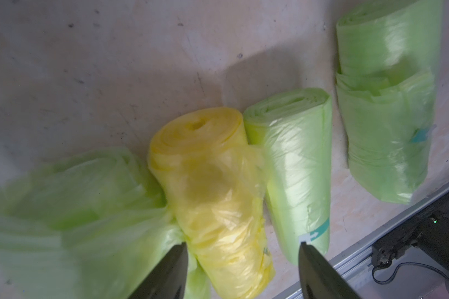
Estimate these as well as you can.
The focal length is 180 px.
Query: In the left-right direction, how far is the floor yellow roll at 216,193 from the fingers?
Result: 1.0cm to the left, more or less.
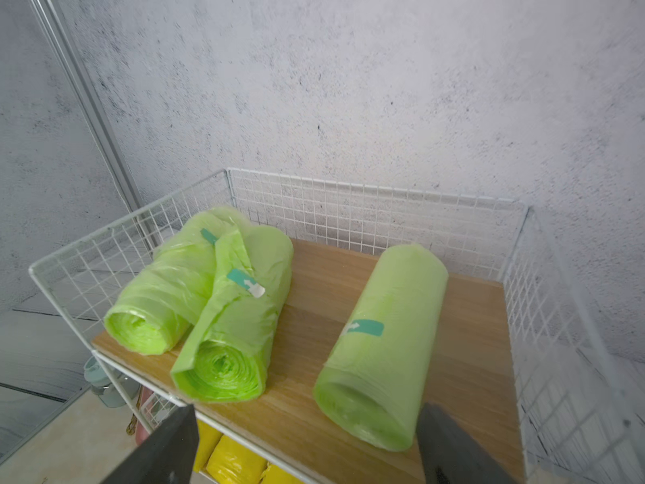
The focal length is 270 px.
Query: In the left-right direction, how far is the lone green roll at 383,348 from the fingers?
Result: 3.9cm to the right, more or less.
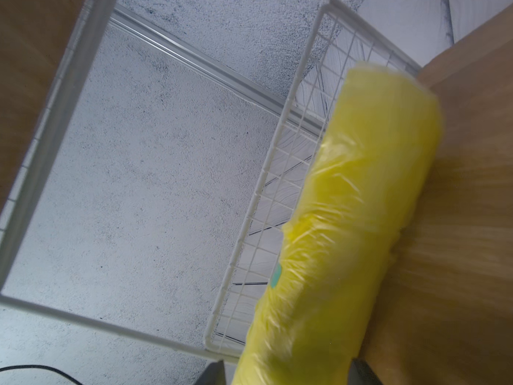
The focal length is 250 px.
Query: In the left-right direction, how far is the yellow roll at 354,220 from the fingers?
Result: 2.5cm to the right, more or less.
